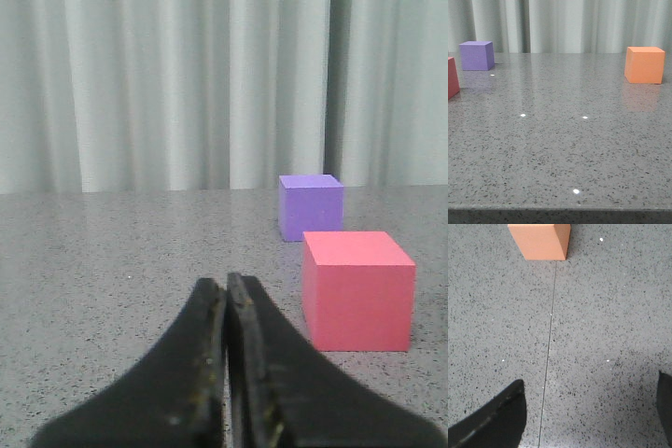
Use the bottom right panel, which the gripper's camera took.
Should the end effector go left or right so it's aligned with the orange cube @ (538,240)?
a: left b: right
a
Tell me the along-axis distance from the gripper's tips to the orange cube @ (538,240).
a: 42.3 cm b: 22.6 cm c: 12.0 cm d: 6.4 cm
b
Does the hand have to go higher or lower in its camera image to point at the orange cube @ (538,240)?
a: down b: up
b
